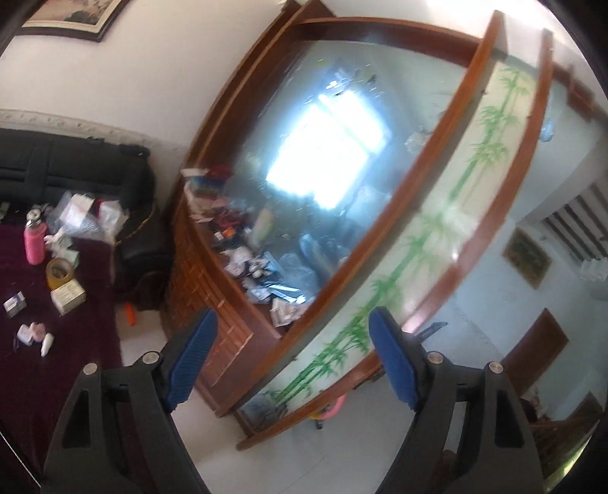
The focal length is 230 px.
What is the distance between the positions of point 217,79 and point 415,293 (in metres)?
1.91

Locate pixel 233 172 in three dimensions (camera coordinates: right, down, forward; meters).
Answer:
(-0.383, -0.497, 1.415)

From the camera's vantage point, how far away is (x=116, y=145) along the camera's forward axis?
119.3 centimetres

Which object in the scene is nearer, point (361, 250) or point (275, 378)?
point (361, 250)

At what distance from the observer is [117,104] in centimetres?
104.5

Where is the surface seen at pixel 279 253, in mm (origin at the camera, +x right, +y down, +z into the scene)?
(-71, 17, 1174)

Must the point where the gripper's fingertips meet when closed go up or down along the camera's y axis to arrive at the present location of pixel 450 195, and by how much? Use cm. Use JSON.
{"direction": "up", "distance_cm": 20.3}

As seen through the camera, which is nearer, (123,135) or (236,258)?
(236,258)

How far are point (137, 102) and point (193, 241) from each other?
117.4 cm

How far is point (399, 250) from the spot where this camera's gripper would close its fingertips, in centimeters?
66.0

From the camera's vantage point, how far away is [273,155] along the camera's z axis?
4.464ft

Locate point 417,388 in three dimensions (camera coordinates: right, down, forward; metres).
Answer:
(0.043, 0.048, 0.062)

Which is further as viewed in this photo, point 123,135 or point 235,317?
point 123,135

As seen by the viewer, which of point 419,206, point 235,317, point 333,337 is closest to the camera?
point 419,206

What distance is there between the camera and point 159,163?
61.44 inches

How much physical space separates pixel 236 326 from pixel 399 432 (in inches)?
82.47

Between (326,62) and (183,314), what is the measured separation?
1.78 meters

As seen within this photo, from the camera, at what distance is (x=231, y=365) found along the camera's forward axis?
3.379 feet

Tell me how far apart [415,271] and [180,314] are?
1.28 metres

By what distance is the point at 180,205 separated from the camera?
1354 millimetres

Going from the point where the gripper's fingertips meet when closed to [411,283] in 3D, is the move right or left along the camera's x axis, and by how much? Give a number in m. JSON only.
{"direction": "right", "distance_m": 0.371}

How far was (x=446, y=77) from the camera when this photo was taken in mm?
715

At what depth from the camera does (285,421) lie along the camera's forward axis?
90.1 centimetres

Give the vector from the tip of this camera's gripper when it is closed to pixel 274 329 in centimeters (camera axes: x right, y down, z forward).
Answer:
(-7.4, 26.4, 72.3)

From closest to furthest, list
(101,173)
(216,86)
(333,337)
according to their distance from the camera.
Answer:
(333,337) → (101,173) → (216,86)

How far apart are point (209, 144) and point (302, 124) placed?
0.61 m

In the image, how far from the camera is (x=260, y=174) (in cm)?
141.2
